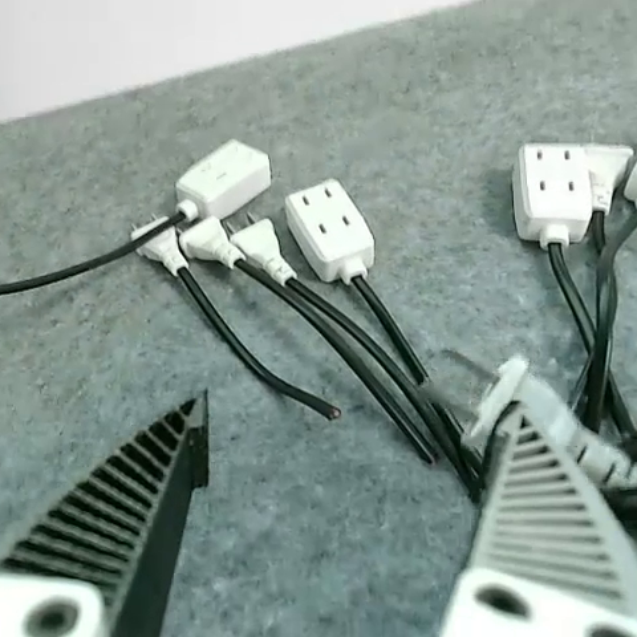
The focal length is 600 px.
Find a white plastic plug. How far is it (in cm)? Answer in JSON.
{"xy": [333, 235], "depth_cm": 28.0}
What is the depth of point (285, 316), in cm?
27.9
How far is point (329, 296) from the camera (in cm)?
28.2
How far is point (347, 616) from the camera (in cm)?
19.7
